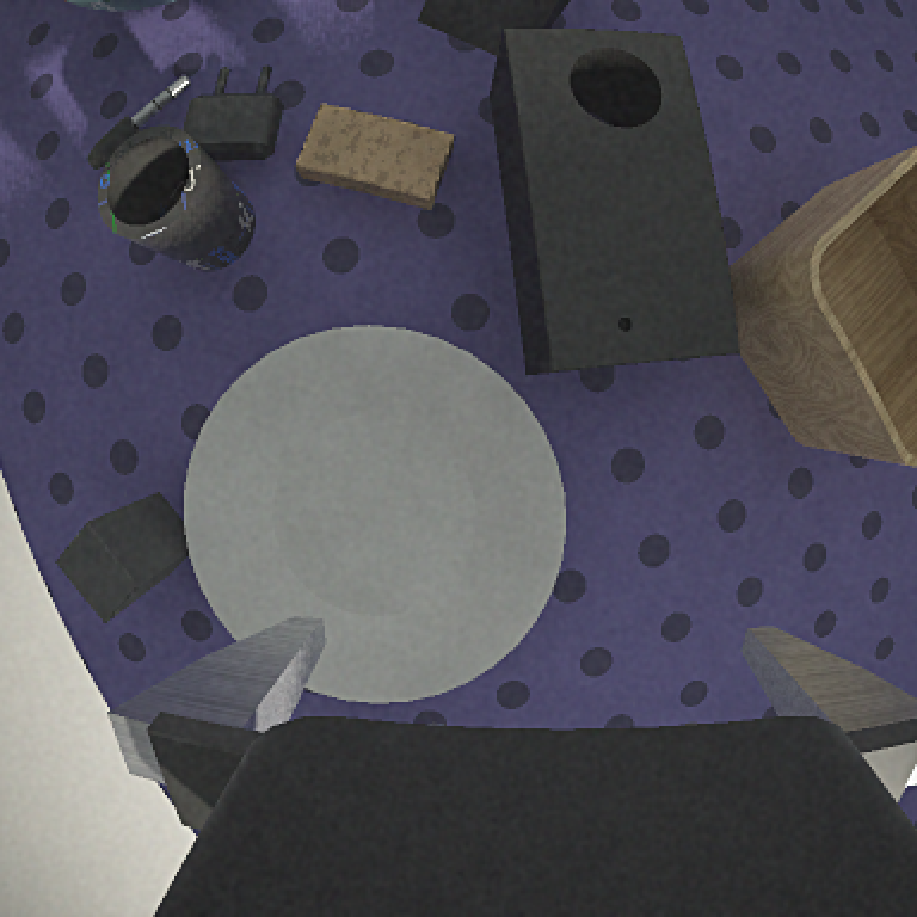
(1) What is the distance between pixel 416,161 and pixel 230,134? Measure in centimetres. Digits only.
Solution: 7.5
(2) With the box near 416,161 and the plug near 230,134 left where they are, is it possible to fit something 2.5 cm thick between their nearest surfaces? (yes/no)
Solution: No
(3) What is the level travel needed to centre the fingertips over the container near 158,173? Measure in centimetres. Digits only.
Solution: 16.9
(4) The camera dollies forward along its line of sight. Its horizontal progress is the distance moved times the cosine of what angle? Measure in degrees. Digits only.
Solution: 83
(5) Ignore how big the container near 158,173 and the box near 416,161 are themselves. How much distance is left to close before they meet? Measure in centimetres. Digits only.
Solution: 2.2
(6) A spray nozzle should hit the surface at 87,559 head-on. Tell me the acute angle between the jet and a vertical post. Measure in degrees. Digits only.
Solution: 0
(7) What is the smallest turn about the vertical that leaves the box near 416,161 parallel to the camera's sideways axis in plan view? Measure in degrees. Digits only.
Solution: 16
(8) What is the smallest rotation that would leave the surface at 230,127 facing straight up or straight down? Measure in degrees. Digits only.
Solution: 0
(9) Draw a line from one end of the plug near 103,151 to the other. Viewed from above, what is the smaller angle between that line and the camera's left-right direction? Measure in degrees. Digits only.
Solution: 38
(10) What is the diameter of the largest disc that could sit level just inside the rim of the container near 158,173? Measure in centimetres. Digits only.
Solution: 3.0
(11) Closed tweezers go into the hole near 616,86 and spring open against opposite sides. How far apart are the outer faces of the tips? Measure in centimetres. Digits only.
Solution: 3.2
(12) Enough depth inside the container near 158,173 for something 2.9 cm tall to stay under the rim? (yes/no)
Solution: Yes
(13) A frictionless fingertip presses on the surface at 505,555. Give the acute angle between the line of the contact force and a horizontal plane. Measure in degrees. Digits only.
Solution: 61
